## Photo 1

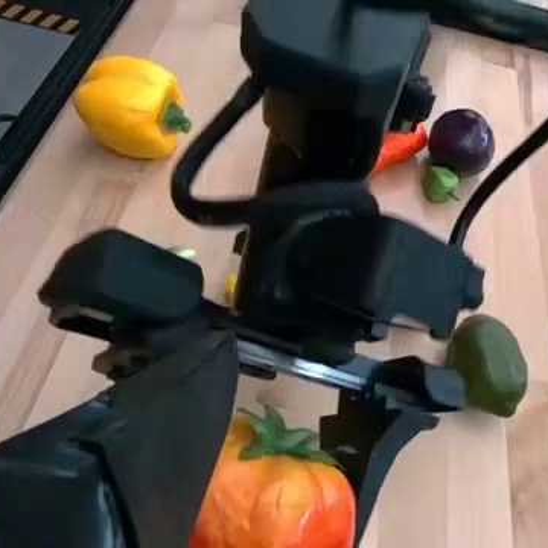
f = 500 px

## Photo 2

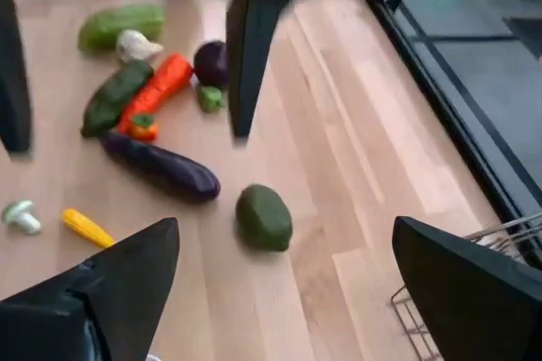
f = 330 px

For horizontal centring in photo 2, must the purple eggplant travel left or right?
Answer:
Right.
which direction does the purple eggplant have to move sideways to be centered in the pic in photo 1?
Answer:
Left.
